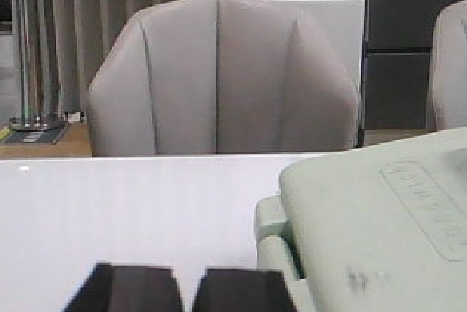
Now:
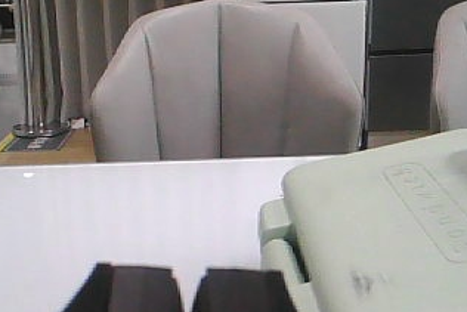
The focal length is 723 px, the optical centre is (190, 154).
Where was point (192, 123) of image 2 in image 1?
[189, 118]
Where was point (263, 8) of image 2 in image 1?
[262, 4]
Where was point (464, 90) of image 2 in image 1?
[462, 90]
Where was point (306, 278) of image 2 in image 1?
[302, 275]
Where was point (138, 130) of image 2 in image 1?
[134, 125]
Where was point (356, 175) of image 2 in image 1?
[353, 172]
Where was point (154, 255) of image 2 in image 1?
[150, 251]
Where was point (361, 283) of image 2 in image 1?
[356, 280]
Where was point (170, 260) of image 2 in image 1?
[169, 259]
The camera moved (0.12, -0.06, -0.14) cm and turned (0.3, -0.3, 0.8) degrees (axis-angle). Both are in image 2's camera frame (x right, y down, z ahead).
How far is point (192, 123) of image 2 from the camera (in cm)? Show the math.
Same point in image 1: (189, 118)
Lens distortion: small
Corrected for the turn = (189, 118) rotated by (-0.3, 0.3, -0.8) degrees = (192, 122)
Parallax in y = 122 − 123 = -1 px, too small to triangulate
Depth ≈ 140.4 cm
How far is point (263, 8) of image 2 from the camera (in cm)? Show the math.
Same point in image 1: (262, 4)
Lens distortion: small
Corrected for the turn = (262, 4) rotated by (-0.3, 0.3, -0.8) degrees = (264, 7)
Parallax in x = 264 − 263 = 1 px, too small to triangulate
Depth ≈ 140.5 cm
